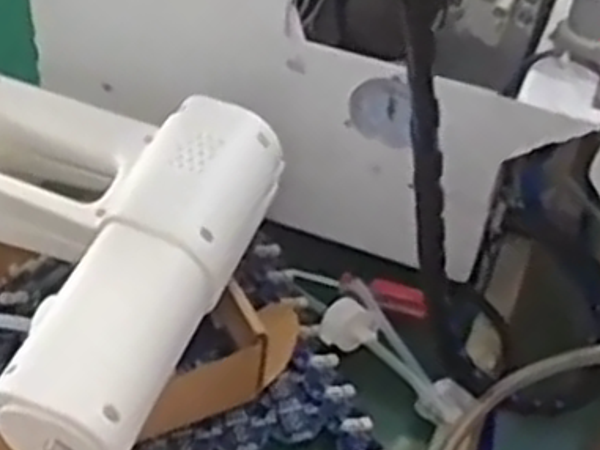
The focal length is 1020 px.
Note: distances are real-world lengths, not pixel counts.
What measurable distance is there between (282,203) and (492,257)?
13.2cm

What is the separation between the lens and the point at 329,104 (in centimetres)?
58.2

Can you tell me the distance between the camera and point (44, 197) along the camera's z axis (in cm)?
51.7

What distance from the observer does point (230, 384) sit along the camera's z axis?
0.531m

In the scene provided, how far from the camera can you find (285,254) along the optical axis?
2.097 feet

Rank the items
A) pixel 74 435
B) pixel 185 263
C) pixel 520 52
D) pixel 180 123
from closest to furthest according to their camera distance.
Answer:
pixel 74 435 → pixel 185 263 → pixel 180 123 → pixel 520 52

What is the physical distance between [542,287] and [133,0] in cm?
37.0

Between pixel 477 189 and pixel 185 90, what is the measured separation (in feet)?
0.600

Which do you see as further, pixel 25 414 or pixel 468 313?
pixel 468 313

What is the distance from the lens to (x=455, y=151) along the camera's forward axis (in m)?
0.574

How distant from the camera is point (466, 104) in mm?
552

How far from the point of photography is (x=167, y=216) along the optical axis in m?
0.493

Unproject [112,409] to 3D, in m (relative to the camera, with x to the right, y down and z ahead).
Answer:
(-0.080, 0.079, 0.433)

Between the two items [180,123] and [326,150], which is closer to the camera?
[180,123]

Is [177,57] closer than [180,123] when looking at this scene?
No

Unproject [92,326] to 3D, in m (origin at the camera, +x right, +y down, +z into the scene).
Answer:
(-0.094, 0.046, 0.454)

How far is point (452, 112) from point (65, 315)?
0.237 metres

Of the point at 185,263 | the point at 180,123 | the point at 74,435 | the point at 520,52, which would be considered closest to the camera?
the point at 74,435

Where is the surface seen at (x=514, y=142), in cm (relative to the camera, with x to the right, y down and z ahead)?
(11.4, -4.5, 55.8)

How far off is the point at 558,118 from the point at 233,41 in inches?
7.18

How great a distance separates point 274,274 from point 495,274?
0.136 meters

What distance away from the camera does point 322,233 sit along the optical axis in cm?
64.4

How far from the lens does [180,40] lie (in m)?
0.595
